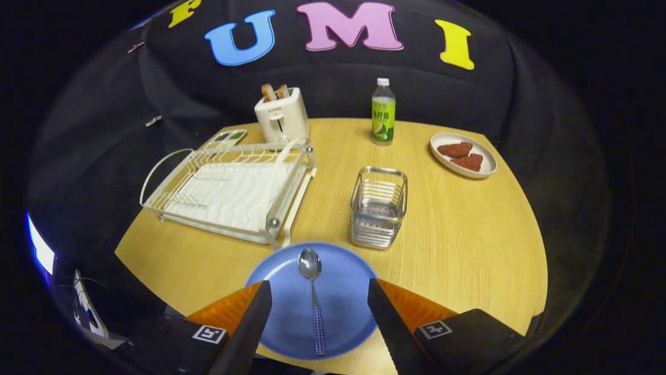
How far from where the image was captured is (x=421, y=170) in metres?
0.425

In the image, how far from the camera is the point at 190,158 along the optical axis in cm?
47.3

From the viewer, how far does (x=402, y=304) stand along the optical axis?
94 mm

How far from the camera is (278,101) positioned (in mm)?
450

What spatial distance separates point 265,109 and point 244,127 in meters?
0.375

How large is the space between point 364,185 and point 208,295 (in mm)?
330

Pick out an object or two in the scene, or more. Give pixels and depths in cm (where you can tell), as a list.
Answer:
- toaster (282, 117): 45.9 cm
- wire basket (379, 207)
- bottle (383, 112): 44.6 cm
- blue plate (345, 296): 22.0 cm
- table (473, 236): 27.8 cm
- spoon (314, 296): 22.4 cm

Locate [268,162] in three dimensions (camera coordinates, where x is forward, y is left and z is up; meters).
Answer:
(0.488, 0.165, 0.076)

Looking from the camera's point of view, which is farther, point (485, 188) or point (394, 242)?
point (485, 188)

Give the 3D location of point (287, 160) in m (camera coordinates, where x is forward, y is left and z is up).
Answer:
(0.476, 0.110, 0.077)

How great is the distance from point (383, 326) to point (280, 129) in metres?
0.504

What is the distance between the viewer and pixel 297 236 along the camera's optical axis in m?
0.319

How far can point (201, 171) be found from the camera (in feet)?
1.659

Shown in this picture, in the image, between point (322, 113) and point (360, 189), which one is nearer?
point (360, 189)

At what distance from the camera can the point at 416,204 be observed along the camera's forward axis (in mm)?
347

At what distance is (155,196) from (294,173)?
0.395 m

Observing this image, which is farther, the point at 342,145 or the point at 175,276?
the point at 342,145

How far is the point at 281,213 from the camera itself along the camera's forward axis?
1.070 feet
